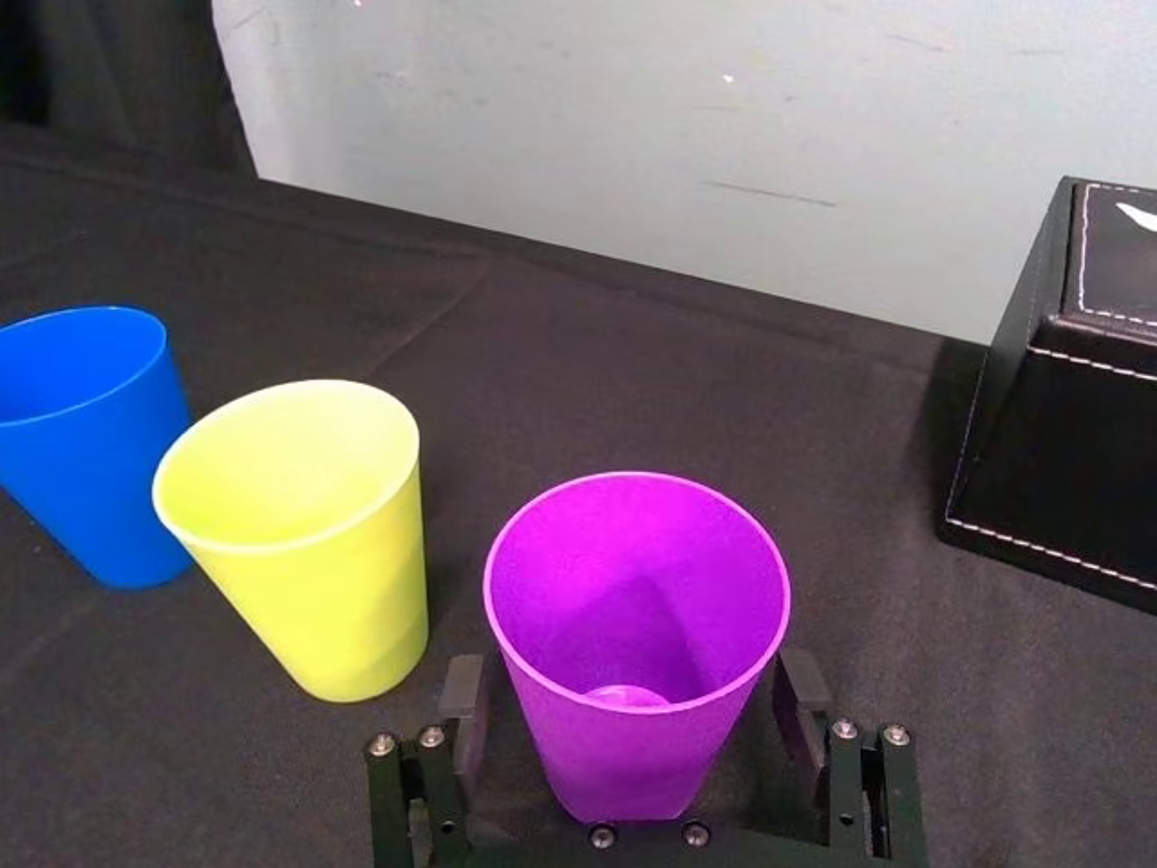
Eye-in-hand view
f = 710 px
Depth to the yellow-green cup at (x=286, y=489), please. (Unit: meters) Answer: 0.212
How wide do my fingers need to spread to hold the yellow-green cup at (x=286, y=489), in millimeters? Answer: 60
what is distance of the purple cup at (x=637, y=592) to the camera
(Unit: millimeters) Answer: 194
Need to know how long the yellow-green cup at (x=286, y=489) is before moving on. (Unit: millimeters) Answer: 89
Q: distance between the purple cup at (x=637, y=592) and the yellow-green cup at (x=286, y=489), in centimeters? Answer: 10.8
